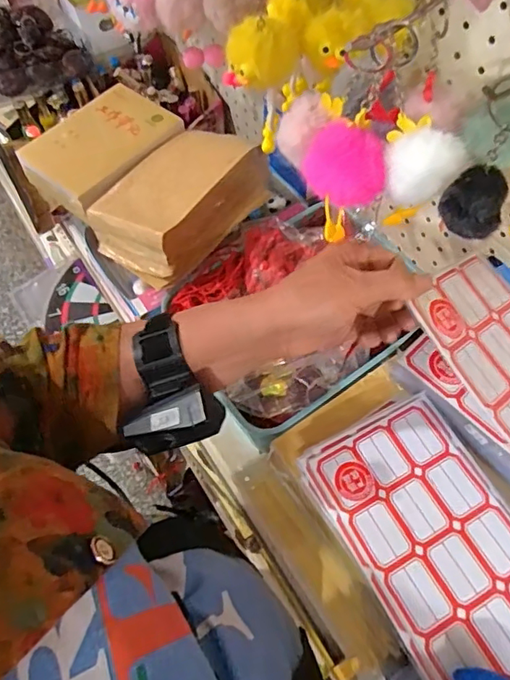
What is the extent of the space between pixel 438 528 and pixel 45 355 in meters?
0.332

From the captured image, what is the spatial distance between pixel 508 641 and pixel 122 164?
1.927 feet

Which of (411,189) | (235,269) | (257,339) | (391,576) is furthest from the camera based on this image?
(235,269)

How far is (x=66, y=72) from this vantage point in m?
0.783

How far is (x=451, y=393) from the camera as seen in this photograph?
0.417 m

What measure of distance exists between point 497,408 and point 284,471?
0.686ft

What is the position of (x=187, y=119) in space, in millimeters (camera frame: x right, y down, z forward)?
(-102, -337, 767)

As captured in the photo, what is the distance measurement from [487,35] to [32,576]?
43.9cm

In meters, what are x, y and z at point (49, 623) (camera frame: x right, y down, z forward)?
(-0.085, 0.115, 0.229)

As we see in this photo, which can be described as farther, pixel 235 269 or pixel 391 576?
pixel 235 269

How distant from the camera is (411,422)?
0.484 m

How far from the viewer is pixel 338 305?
1.201 ft

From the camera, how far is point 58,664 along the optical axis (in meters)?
0.228

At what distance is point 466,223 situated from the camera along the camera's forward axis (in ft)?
1.045

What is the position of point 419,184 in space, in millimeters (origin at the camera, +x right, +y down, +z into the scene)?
(108, -103, 338)

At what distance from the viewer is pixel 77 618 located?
9.50 inches

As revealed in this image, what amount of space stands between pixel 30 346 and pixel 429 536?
1.125ft

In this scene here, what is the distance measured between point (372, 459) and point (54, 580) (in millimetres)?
297

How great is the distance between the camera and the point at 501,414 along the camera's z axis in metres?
0.378

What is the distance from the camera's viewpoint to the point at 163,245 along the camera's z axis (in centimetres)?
53.0

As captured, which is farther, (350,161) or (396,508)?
(396,508)

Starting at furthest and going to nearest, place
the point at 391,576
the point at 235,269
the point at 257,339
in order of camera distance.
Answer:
1. the point at 235,269
2. the point at 391,576
3. the point at 257,339

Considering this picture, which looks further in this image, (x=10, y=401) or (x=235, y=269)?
(x=235, y=269)
